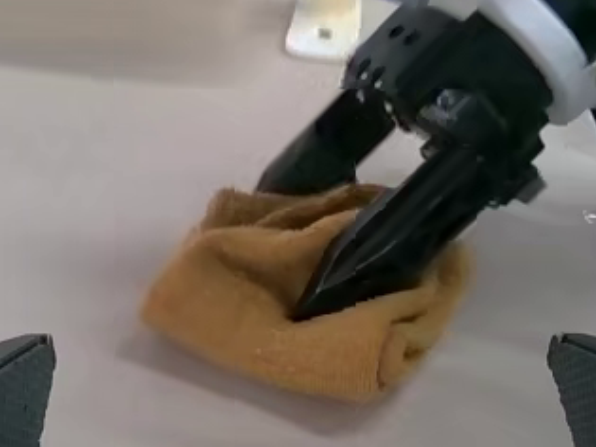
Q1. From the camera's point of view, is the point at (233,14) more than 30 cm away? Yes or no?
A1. Yes

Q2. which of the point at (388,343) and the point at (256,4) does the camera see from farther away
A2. point at (256,4)

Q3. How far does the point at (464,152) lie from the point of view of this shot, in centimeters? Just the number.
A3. 23.1

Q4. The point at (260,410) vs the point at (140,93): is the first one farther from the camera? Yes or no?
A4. No

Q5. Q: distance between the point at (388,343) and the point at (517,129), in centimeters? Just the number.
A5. 7.4

